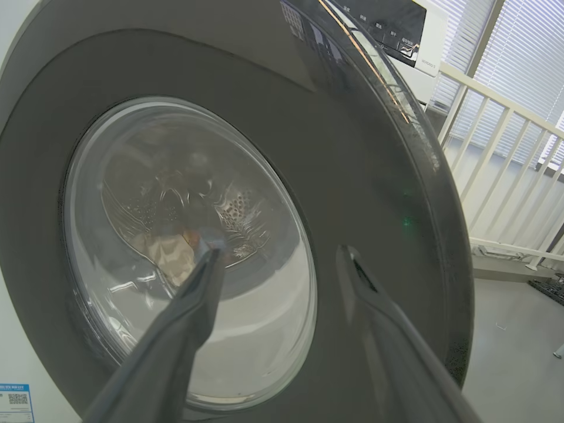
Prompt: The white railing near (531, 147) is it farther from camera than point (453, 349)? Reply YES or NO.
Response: YES

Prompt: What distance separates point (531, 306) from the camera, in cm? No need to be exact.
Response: approx. 130 cm

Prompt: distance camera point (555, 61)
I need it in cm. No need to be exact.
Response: approx. 127 cm

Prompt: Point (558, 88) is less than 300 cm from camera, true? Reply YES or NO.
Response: YES

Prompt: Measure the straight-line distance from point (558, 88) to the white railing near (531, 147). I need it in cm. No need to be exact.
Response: approx. 36 cm

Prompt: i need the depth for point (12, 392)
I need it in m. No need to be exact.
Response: approx. 0.41 m

